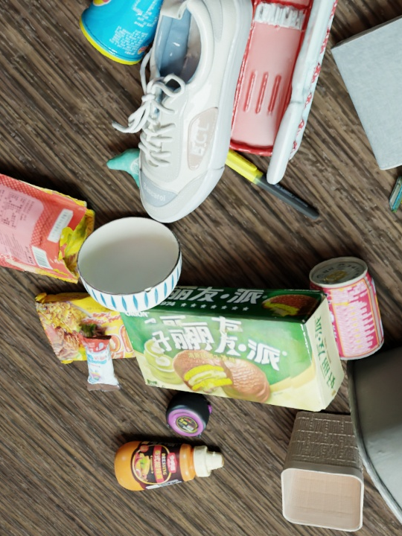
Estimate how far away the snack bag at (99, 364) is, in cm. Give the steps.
Opposite edges: (95, 334), (104, 391)
Actual size ≈ 7.2 cm
Size in the image = √((104 - 95)² + (391 - 334)²) = 58 px
Focal length ≈ 680 px
Distance = focal length · actual size / size in the image = 680 · 7.2 / 58 = 84.4 cm
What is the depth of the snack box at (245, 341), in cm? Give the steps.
Opposite edges: (130, 341), (338, 348)
Actual size ≈ 23.5 cm
Size in the image = √((338 - 130)² + (348 - 341)²) = 208 px
Distance = focal length · actual size / size in the image = 680 · 23.5 / 208 = 76.8 cm
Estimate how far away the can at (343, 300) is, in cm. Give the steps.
Opposite edges: (332, 258), (370, 355)
Actual size ≈ 11.2 cm
Size in the image = √((370 - 332)² + (355 - 258)²) = 104 px
Distance = focal length · actual size / size in the image = 680 · 11.2 / 104 = 73.2 cm
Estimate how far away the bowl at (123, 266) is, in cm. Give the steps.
Opposite edges: (77, 266), (182, 266)
Actual size ≈ 11.9 cm
Size in the image = 182 - 77 = 105 px
Distance = focal length · actual size / size in the image = 680 · 11.9 / 105 = 77.1 cm
